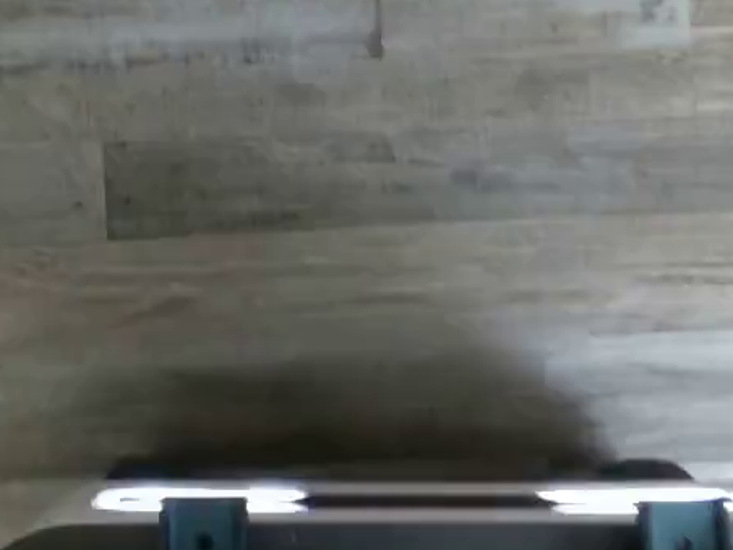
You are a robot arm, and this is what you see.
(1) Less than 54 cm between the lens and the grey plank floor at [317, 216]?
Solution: no
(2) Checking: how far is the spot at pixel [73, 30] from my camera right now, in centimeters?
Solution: 81.8 cm
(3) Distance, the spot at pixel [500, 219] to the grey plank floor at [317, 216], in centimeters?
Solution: 15.6 cm
